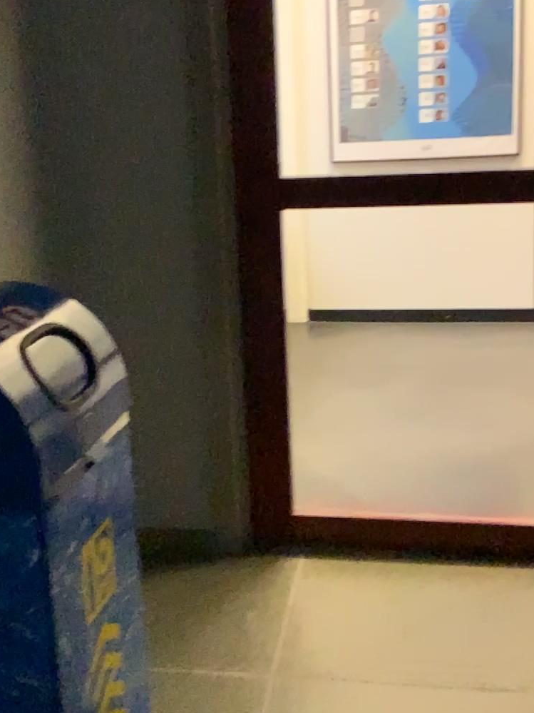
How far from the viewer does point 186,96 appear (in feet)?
9.87

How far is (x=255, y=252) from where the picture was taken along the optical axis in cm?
313

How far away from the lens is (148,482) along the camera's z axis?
10.9 ft

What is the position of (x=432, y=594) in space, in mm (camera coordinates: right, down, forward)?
(440, 635, 3104)

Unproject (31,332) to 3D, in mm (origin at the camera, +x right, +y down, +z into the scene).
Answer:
(-352, -36, 1674)

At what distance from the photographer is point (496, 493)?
380 centimetres

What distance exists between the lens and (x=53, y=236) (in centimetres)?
319

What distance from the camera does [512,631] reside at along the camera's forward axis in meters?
2.90

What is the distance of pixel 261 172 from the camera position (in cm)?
310

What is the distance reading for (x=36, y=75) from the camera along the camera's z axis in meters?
3.05

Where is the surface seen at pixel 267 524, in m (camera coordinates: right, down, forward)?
(0.00, 0.49, 3.36)

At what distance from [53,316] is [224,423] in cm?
154

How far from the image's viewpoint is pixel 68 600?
5.49 feet
